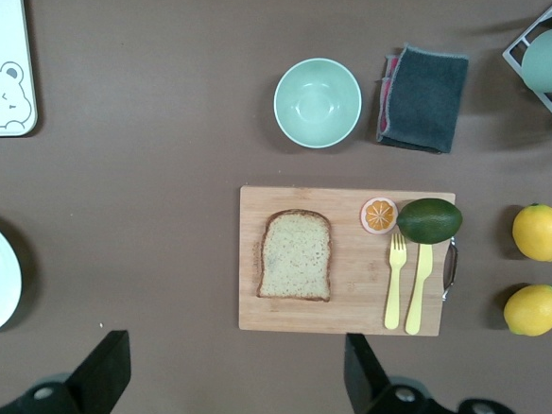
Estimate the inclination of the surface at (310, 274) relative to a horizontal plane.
2 degrees
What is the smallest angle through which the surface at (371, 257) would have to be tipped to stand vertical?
88 degrees
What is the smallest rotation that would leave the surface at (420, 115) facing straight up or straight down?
13 degrees
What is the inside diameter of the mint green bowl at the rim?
4 in
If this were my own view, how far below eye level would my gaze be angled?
81 degrees
